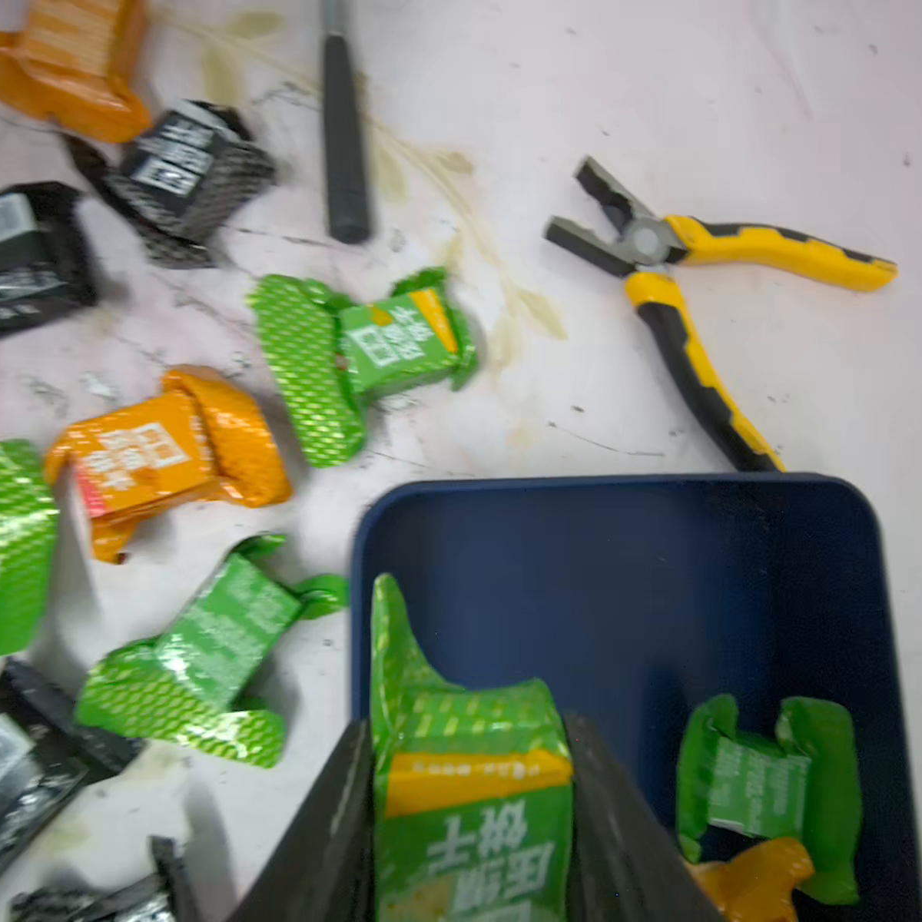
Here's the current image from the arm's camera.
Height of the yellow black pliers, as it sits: 1.8 cm.
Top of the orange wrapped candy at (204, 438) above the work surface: 2.2 cm.
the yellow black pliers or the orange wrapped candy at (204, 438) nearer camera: The orange wrapped candy.
